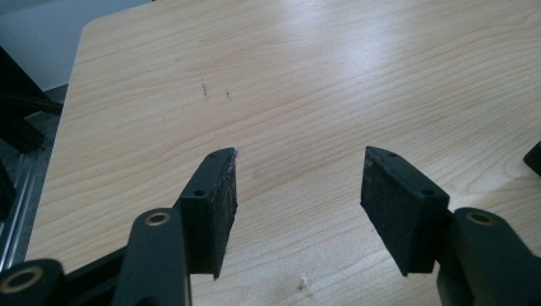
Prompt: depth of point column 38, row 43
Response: 118.2 cm

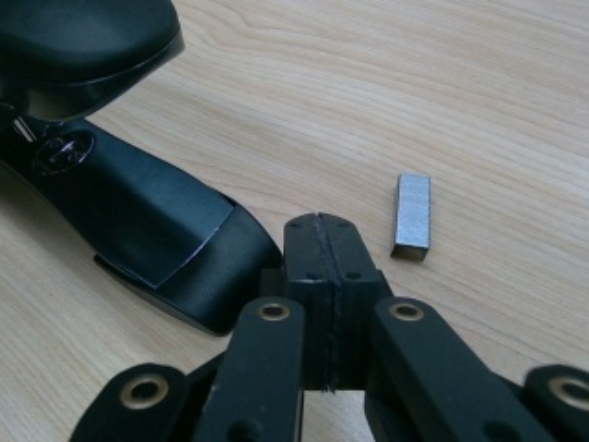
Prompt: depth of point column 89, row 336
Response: 14.3 cm

